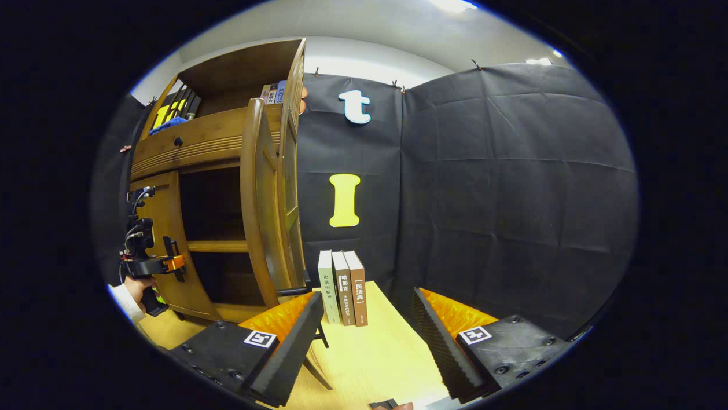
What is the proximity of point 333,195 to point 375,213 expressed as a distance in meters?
0.284

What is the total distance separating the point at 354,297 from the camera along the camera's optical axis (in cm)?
48.8

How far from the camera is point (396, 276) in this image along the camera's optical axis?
1.168 meters

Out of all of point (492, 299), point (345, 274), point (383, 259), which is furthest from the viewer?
point (383, 259)

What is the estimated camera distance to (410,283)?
3.482ft

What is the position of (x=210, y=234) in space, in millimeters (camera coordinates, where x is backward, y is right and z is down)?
(-446, -501, 105)

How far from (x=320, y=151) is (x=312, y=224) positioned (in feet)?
1.505

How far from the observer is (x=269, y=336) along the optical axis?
0.195ft

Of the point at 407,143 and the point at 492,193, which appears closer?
the point at 492,193

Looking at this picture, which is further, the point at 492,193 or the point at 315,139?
the point at 315,139

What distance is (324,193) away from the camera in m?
0.990

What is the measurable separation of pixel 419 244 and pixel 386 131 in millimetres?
830

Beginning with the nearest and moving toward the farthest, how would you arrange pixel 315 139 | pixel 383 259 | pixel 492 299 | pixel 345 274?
pixel 345 274 → pixel 492 299 → pixel 315 139 → pixel 383 259

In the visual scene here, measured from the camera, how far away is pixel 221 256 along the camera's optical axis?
640 millimetres

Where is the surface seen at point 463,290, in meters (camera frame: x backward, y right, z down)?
(-0.734, 0.492, 0.475)

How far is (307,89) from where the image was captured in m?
0.924

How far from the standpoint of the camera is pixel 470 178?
76.8 cm

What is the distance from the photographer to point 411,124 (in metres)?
1.109

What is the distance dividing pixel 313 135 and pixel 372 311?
101.2 cm

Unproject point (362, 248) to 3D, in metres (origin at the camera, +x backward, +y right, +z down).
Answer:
(-1.099, -0.009, 0.301)

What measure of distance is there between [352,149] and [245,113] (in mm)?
745

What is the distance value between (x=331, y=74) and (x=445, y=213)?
1267 mm
